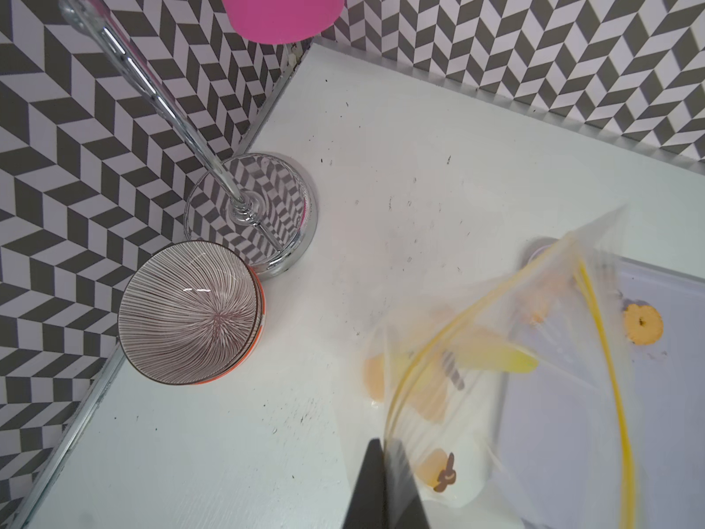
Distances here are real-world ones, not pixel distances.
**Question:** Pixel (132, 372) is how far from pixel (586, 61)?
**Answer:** about 614 mm

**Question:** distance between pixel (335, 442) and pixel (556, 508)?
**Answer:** about 217 mm

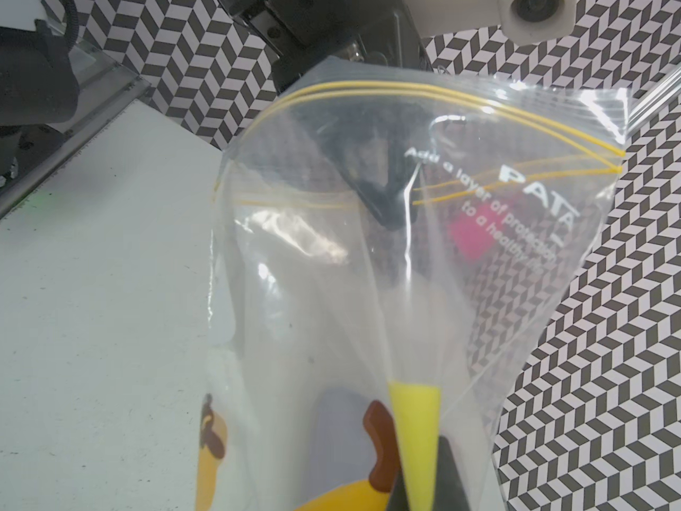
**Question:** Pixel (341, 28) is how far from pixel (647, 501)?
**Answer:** about 636 mm

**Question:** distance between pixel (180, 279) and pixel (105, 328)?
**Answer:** about 103 mm

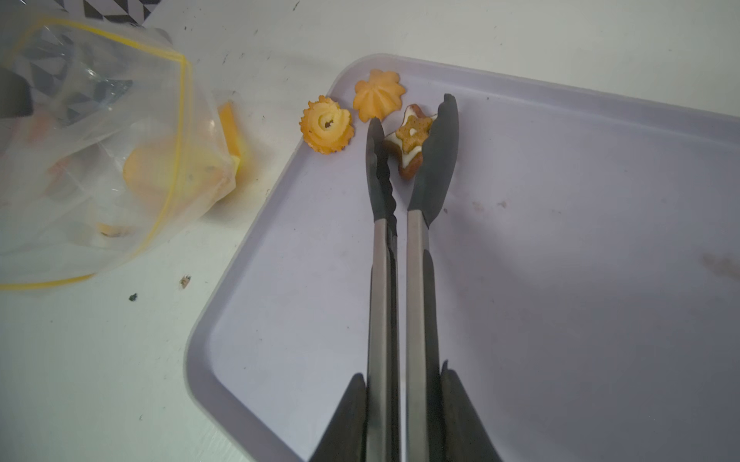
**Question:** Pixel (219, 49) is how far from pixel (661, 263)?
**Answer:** about 430 mm

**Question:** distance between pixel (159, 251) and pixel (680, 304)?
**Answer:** about 361 mm

